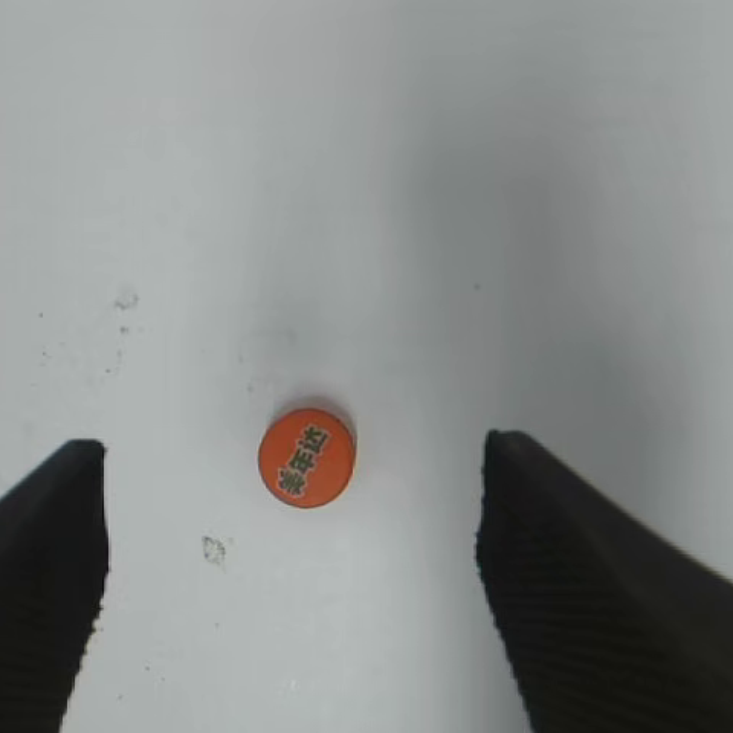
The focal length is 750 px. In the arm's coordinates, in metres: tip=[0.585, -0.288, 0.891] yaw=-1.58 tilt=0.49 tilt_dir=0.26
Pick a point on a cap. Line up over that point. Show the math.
Cap: pixel (306, 455)
Spot straight below the gripper: (336, 440)
Error right in the picture ≈ -0.009 m
Error up in the picture ≈ -0.004 m
Picture right, in the arm's axes = (cos(yaw), sin(yaw)) = (cos(-1.58), sin(-1.58)) = (-0.009, -1.000)
Picture up, in the arm's axes = (-sin(yaw), cos(yaw)) = (1.000, -0.009)
Move = error right × picture right + error up × picture up = -0.009 × (-0.009, -1.000) + (-0.004) × (1.000, -0.009) = (-0.004, 0.009) m
Target = tip + move = (0.585, -0.288) + (-0.004, 0.009) = (0.581, -0.279) m
Distance to move = √((-0.004)² + 0.009²) = 0.010 m
Lined up already (within 0.02 m)? 0.010 < 0.02, so yes
